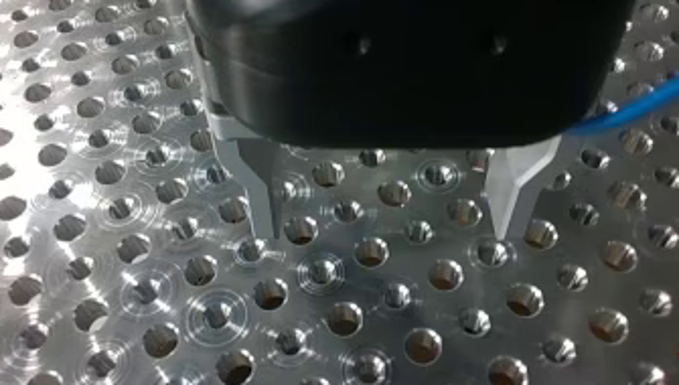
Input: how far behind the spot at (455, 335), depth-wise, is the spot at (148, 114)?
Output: 4.6 cm
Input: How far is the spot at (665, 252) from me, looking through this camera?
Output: 16.0 cm
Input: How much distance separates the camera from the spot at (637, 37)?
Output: 20.4 cm
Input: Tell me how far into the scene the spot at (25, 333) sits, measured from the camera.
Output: 15.5 cm
